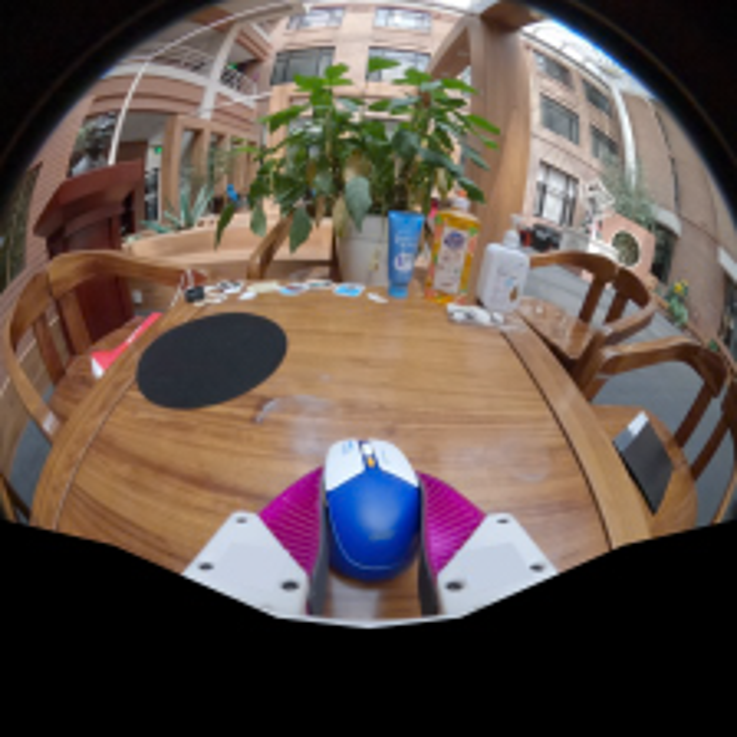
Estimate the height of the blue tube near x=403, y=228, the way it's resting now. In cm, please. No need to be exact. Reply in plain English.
It stands 15 cm high.
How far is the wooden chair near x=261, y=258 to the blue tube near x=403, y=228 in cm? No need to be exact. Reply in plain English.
Around 53 cm, point to point.
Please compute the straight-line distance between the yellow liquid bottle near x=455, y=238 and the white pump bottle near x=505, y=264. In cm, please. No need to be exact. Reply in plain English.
It comes to 11 cm.
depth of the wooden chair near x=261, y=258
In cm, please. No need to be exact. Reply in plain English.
I'd say 80 cm.
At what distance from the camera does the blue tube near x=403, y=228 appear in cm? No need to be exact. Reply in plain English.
I'd estimate 46 cm.
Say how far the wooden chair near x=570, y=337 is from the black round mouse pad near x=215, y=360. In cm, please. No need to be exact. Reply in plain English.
The distance is about 110 cm.
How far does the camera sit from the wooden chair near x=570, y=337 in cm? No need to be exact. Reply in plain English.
Around 88 cm.
